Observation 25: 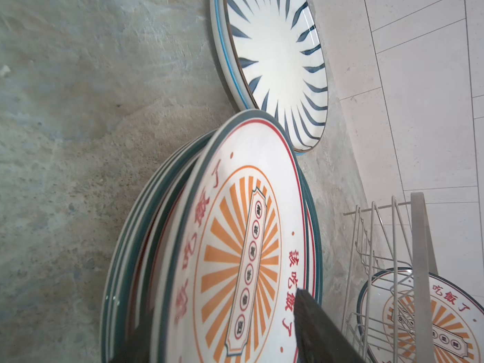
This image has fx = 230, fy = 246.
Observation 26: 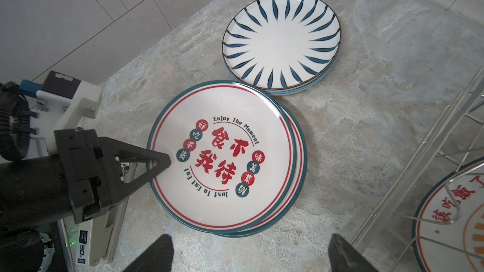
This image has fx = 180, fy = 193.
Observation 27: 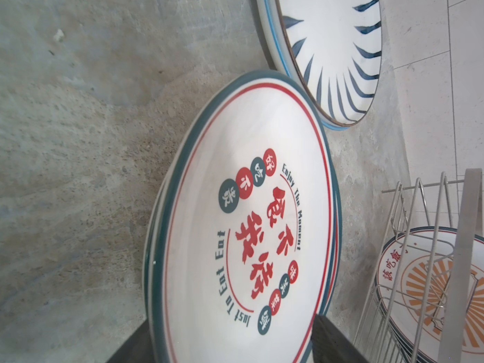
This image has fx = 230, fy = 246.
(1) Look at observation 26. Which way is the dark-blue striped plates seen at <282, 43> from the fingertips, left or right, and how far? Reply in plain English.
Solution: For the dark-blue striped plates seen at <282, 43>: 6.9 cm to the right.
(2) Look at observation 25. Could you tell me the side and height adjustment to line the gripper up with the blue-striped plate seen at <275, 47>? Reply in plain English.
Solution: Needs 4.4 cm to the right and 8.7 cm up to point at the blue-striped plate seen at <275, 47>.
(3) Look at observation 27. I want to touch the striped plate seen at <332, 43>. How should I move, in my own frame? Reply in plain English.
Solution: Should be 9.6 cm to the right, 10.9 cm up and 20.4 cm forward.
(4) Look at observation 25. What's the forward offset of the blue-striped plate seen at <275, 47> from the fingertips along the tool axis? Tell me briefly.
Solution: 21.3 cm along the approach axis.
